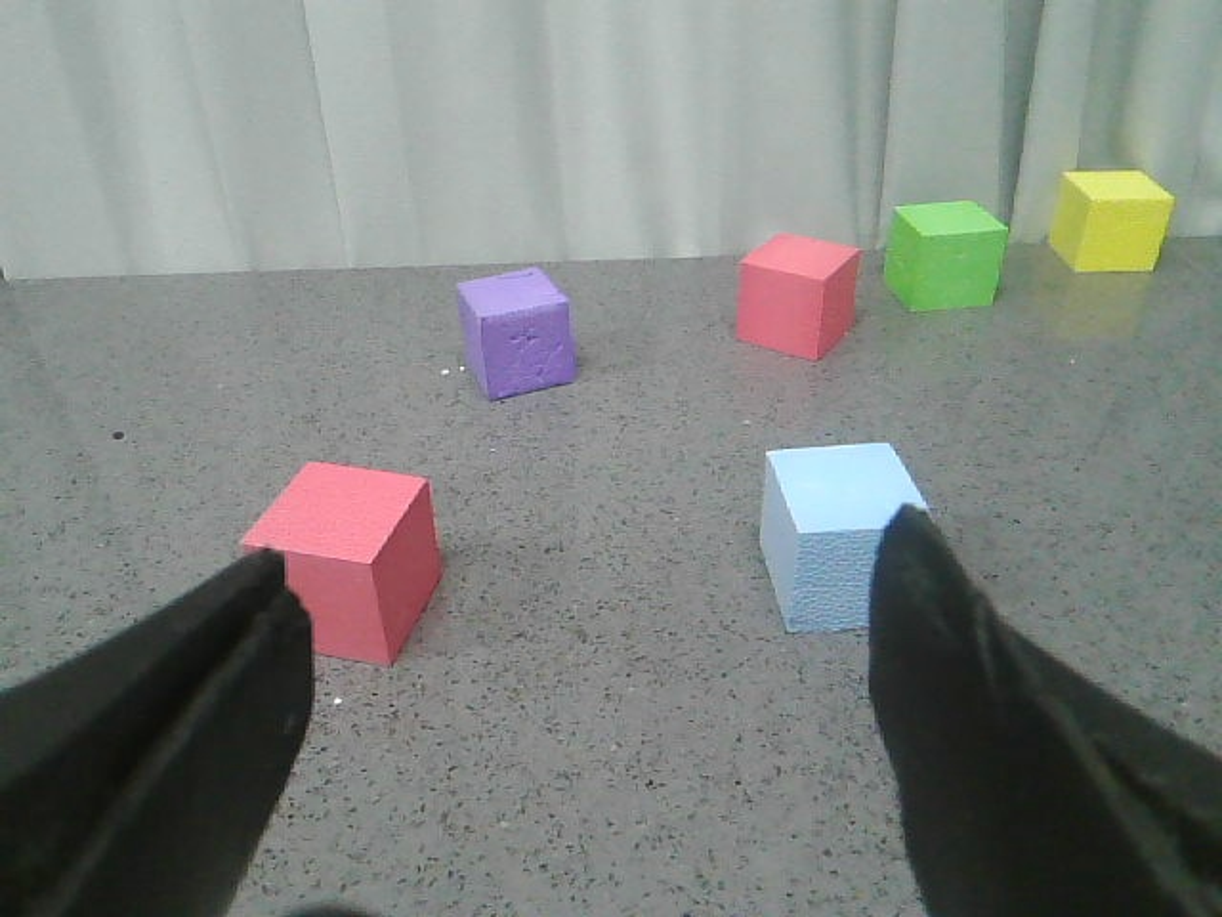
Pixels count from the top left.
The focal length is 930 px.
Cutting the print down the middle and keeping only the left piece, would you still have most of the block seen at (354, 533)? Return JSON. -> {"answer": "yes"}
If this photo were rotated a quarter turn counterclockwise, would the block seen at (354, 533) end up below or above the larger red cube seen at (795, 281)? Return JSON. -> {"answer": "below"}
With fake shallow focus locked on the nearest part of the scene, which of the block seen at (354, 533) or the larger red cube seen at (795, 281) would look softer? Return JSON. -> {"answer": "the larger red cube"}
